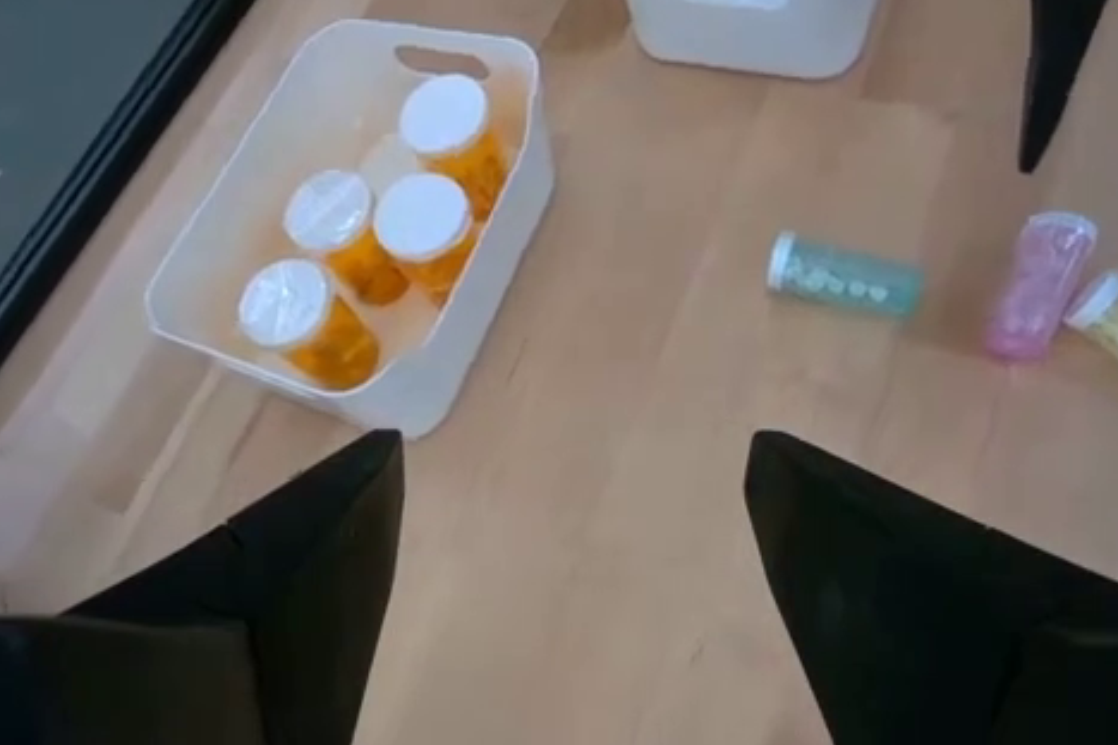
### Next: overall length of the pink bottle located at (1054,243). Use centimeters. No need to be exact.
The span of the pink bottle located at (1054,243) along its longest direction is 7 centimeters.

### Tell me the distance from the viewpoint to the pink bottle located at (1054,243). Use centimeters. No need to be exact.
The camera sees the pink bottle located at (1054,243) at a depth of 33 centimeters.

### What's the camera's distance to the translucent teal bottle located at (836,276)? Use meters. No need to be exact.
The distance from the camera to the translucent teal bottle located at (836,276) is 0.36 meters.

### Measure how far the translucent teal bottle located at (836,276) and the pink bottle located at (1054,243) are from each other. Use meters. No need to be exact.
As the crow flies, the translucent teal bottle located at (836,276) to the pink bottle located at (1054,243) is 0.09 meters.

